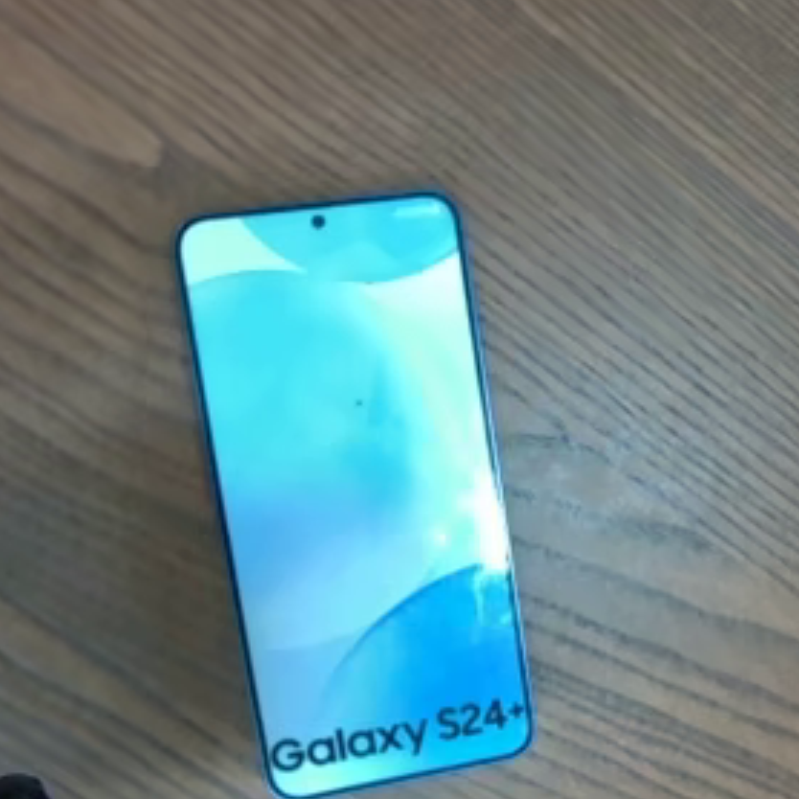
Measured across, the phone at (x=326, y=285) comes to 0.07 m.
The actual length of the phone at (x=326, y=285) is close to 0.16 m.
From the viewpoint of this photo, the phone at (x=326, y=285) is 0.25 m away.
